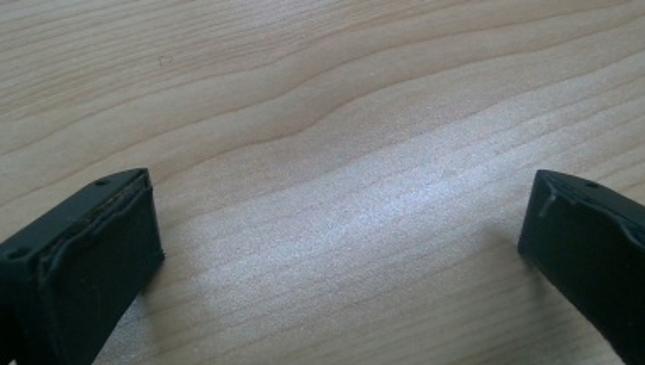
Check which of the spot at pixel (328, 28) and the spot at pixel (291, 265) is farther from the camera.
The spot at pixel (328, 28)

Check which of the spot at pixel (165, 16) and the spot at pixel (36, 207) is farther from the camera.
The spot at pixel (165, 16)

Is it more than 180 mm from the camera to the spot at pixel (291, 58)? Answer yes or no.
No

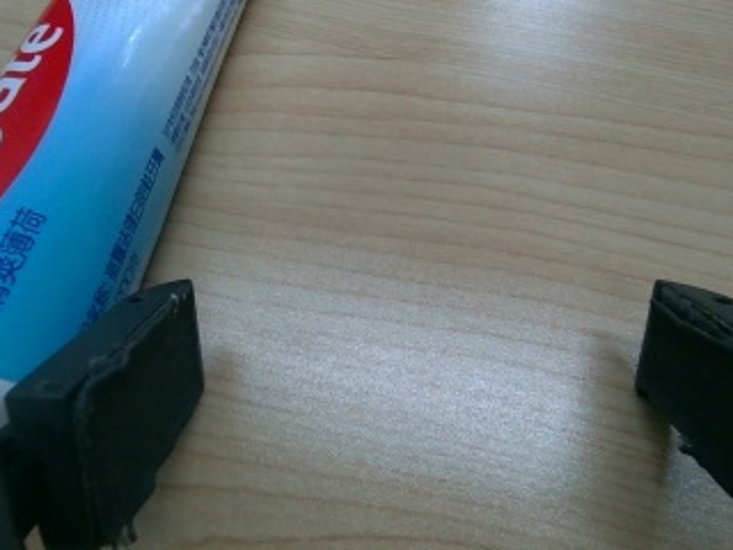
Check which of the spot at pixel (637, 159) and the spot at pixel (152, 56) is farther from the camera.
The spot at pixel (637, 159)

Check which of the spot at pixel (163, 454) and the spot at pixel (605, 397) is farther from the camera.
The spot at pixel (605, 397)

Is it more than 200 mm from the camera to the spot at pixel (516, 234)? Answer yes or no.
No

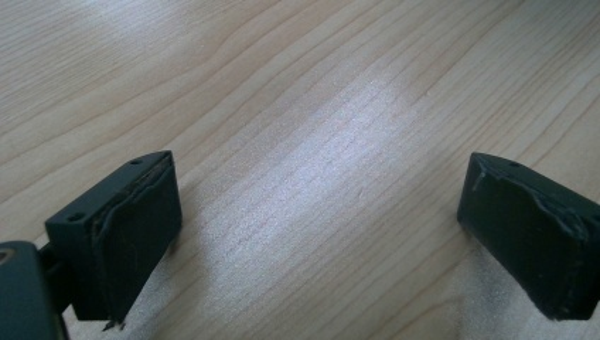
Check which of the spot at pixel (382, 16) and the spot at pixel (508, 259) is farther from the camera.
The spot at pixel (382, 16)

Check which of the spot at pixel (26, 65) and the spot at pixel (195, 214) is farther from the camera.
The spot at pixel (26, 65)

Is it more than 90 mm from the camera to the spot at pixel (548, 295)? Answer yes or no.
No

